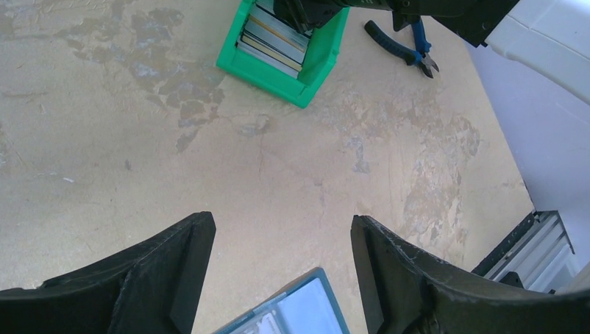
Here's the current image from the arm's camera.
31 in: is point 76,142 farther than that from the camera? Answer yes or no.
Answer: No
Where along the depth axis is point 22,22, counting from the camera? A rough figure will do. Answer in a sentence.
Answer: The depth of point 22,22 is 0.31 m.
